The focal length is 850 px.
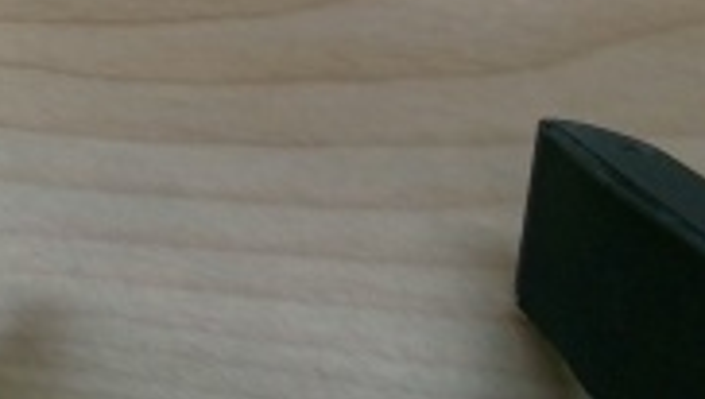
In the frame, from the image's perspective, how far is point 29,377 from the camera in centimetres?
10.4

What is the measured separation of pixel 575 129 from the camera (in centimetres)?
9.1

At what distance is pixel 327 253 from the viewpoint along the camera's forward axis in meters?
0.115

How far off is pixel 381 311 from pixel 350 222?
13mm

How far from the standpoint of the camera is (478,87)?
0.129 meters

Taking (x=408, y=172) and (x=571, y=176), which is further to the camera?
(x=408, y=172)

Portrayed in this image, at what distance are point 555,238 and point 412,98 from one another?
0.043 m

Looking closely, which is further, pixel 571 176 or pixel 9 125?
pixel 9 125

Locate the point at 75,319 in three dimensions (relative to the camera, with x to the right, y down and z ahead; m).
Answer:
(-0.036, 0.016, 0.108)

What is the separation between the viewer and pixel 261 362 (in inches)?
4.23

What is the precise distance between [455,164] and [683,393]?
0.171ft

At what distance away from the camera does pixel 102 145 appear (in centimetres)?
12.0

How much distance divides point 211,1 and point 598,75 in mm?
59

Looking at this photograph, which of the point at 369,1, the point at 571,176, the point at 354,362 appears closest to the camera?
the point at 571,176

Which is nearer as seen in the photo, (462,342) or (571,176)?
(571,176)

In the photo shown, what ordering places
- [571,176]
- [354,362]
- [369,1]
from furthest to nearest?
[369,1] → [354,362] → [571,176]

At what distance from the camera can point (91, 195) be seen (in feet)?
0.380

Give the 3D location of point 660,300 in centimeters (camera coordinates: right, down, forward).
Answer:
(2.5, 0.8, 7.7)

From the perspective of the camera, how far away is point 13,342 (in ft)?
0.346

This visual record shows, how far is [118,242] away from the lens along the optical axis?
0.371ft

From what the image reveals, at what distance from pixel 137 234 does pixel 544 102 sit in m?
0.061

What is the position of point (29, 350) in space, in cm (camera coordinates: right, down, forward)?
(-4.2, 2.0, 10.5)
